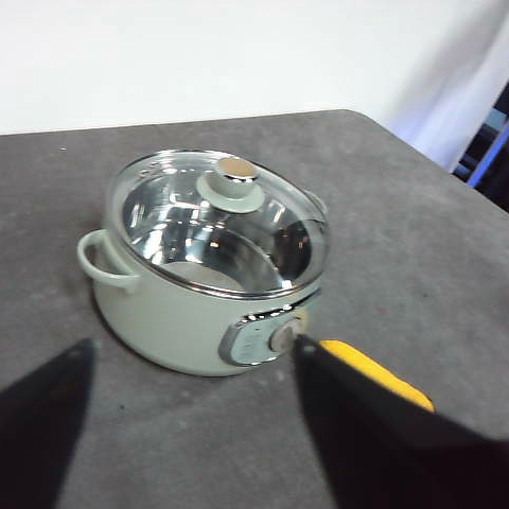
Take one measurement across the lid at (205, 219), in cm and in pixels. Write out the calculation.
True span ≈ 22.9 cm
Edges: (109, 196), (326, 250)
Span in pixels = √((326 - 109)² + (250 - 196)²) = 224 px
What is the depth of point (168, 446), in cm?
44.5
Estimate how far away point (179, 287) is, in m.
0.41
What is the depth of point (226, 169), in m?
0.46
